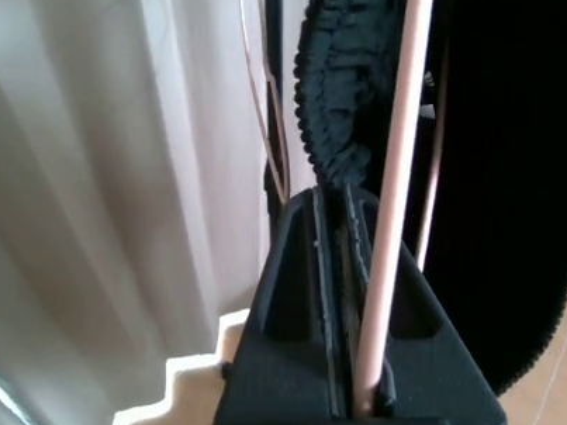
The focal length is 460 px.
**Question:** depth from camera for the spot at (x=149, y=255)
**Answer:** 96.3 centimetres

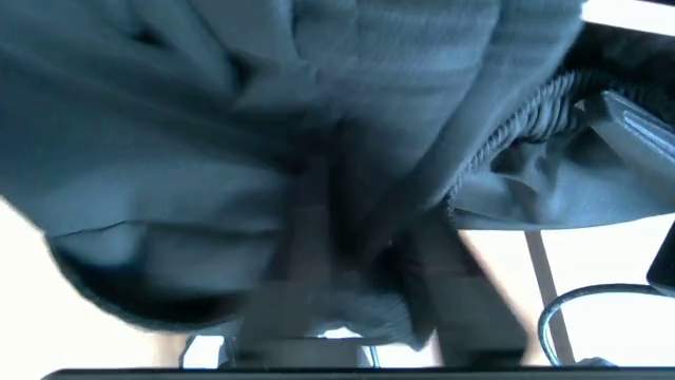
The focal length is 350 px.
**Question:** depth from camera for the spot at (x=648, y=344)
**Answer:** 115.1 centimetres

